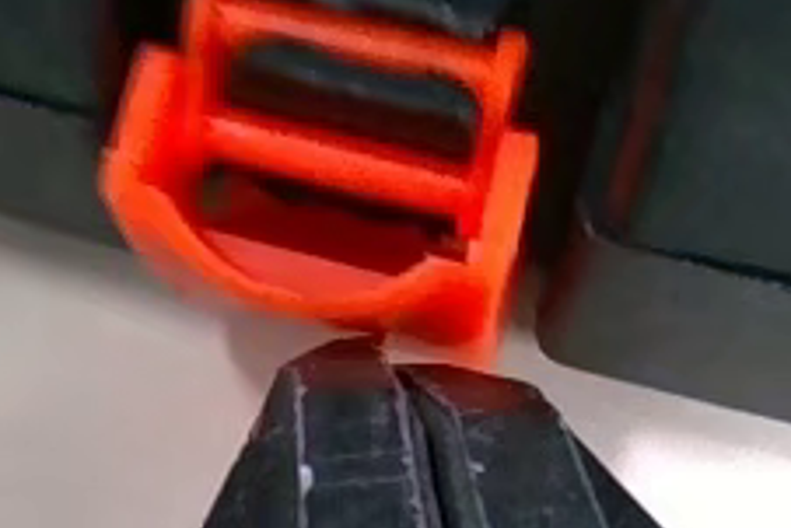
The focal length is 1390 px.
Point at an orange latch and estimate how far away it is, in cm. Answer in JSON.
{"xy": [327, 218], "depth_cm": 9.2}
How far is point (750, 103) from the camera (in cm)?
7.5
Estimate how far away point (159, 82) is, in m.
0.085
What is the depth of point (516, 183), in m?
0.086
